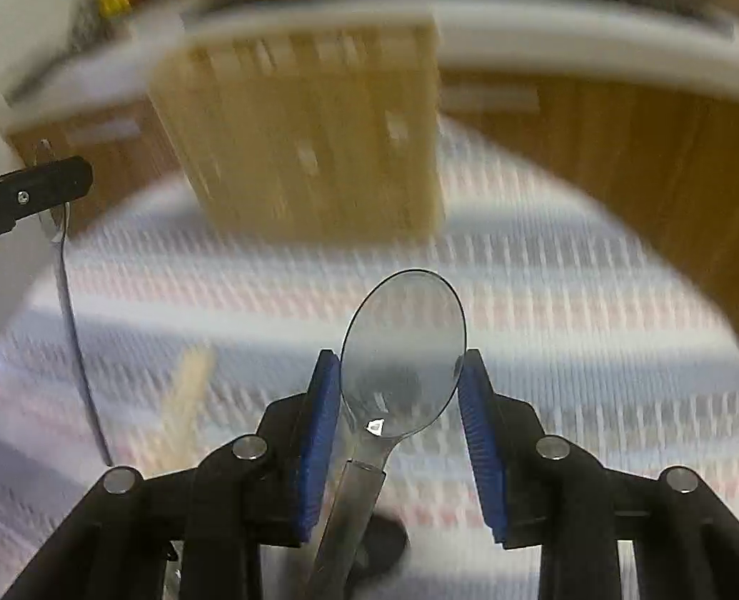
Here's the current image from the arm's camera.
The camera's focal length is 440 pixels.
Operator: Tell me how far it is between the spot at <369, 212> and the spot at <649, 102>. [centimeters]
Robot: Roughly 37.1 centimeters.
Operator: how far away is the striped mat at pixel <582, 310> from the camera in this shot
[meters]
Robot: Roughly 0.264 meters.
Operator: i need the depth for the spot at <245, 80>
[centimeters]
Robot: Its depth is about 21.6 centimeters.
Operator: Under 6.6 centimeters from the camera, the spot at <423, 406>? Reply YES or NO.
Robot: NO
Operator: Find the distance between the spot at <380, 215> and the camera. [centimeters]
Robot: Roughly 29.6 centimeters from the viewpoint.
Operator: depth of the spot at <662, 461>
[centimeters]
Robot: Its depth is about 19.8 centimeters.
